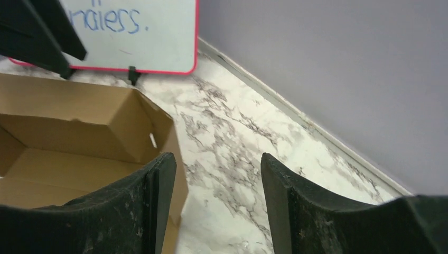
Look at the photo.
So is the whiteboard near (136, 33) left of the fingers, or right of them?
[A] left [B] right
[A]
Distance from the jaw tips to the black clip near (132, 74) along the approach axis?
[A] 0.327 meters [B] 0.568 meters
[A]
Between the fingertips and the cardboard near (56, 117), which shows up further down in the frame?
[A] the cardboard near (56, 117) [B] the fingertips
[B]
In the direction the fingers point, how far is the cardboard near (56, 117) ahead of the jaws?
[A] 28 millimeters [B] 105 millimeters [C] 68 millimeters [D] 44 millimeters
[C]
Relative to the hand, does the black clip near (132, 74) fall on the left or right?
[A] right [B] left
[B]
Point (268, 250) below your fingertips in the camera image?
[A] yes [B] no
[A]
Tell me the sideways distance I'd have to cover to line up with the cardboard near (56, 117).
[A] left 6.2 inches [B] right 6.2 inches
[A]
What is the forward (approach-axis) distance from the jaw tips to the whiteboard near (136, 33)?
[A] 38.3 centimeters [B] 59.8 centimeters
[A]
